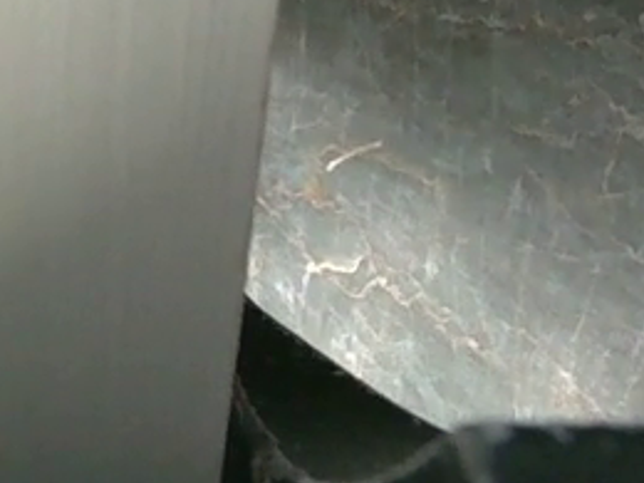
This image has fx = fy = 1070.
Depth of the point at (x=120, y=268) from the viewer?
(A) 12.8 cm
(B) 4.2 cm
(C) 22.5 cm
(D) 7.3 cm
D
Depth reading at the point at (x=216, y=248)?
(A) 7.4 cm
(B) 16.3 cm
A
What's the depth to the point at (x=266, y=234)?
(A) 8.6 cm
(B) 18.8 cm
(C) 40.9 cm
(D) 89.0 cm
C
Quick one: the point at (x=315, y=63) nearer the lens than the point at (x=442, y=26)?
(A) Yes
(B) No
B
